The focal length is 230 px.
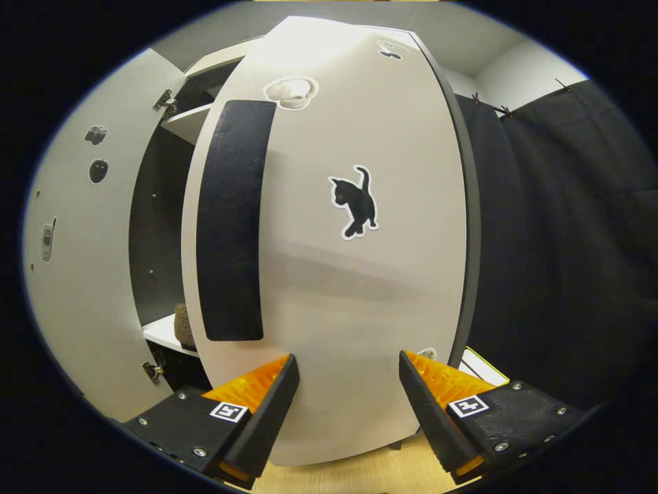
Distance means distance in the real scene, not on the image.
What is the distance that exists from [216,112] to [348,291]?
193mm

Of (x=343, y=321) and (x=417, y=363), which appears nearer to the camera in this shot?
(x=417, y=363)

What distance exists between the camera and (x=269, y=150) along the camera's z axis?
0.463 ft

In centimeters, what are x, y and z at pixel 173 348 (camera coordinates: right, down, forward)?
(-27.3, 19.3, 26.8)

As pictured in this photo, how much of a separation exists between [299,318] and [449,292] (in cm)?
13.0

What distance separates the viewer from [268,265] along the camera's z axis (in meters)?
0.14

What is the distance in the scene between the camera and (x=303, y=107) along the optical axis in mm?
145

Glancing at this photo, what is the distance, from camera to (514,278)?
1.876 feet

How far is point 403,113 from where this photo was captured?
16.1 cm

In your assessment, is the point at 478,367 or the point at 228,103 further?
the point at 478,367

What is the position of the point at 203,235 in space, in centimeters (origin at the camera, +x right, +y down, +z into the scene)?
(-7.8, -0.8, 11.9)

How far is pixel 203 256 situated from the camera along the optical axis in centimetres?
11.9

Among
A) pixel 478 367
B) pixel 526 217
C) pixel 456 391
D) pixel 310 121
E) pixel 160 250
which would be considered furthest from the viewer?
pixel 526 217

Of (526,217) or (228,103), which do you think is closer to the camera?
(228,103)

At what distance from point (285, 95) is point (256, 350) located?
235mm

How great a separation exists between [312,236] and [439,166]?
0.13 meters

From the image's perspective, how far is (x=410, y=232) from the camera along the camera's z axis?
161 millimetres

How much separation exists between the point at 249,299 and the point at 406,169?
0.16 m

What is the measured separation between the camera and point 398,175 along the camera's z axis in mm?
159

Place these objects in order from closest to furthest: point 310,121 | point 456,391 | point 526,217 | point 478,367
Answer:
point 456,391
point 310,121
point 478,367
point 526,217

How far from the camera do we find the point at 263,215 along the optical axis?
142mm

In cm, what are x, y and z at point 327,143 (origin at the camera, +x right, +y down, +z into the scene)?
(-0.2, -9.0, 14.9)

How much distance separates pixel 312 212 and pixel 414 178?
0.09 meters
